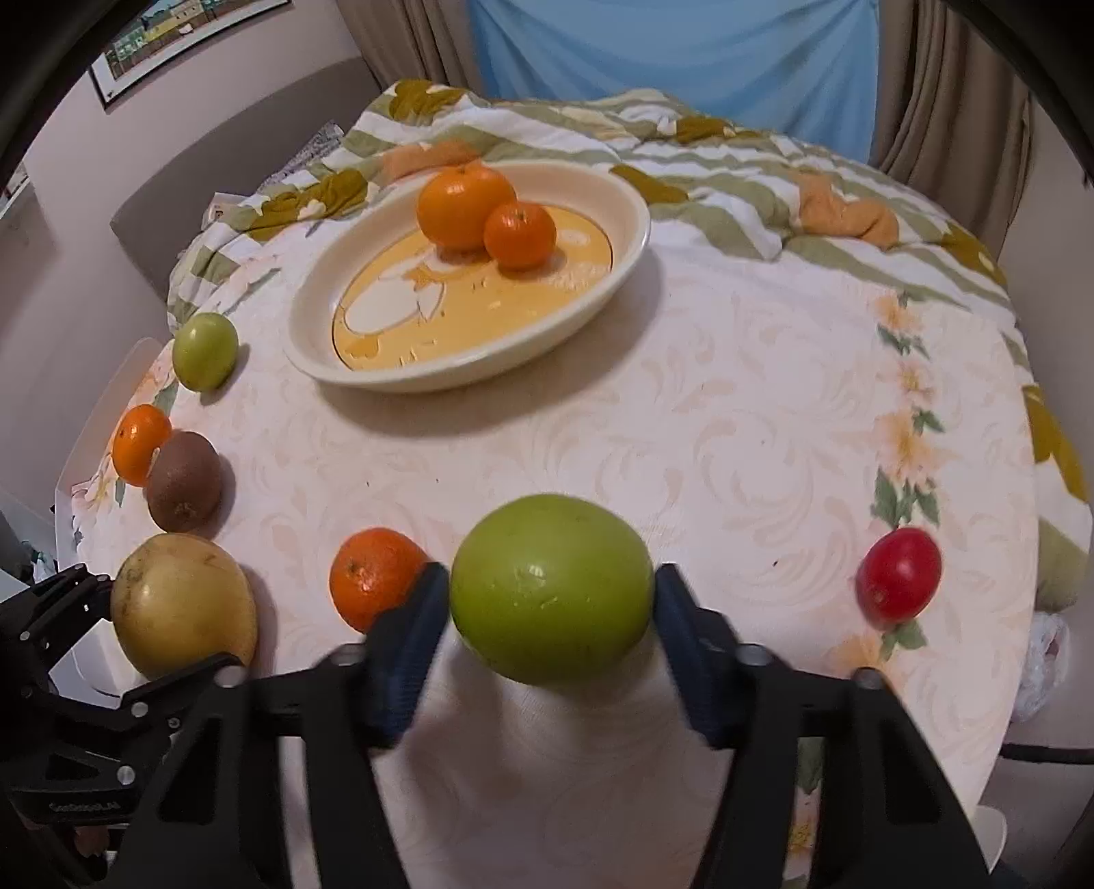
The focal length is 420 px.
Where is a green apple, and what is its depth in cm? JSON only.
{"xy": [206, 344], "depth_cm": 20.0}
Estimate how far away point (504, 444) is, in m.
0.162
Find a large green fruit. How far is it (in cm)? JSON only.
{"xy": [552, 578], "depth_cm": 8.9}
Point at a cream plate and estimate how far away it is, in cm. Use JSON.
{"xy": [598, 195], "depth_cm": 20.6}
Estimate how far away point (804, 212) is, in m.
0.472
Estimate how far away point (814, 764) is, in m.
0.088
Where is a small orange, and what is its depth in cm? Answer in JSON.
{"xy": [377, 563], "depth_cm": 11.7}
